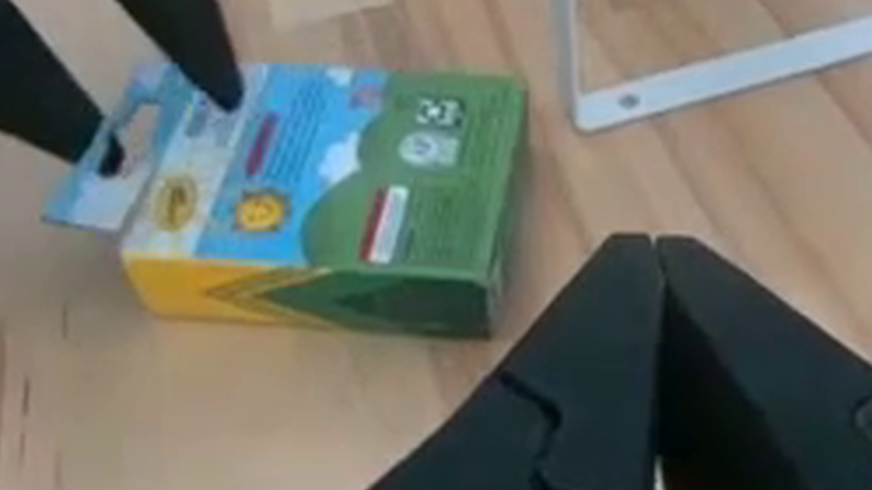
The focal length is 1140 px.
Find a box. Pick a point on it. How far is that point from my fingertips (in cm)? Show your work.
Where the fingertips would meet: at (671, 279), depth ≈ 10.9 cm
Box: at (320, 197), depth ≈ 29.8 cm
Forward = object depth - fingertip depth = 29.8 - 10.9 = 18.9 cm
Right of the fingertips ≈ -7.4 cm
Down from the fingertips ≈ 1.1 cm
Straight-line distance = √(forward² + right² + down²) = √(18.9² + (-7.4)² + 1.1²) = 20.3 cm
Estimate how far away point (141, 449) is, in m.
0.280
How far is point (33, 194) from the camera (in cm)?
34.0
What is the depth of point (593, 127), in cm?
34.9
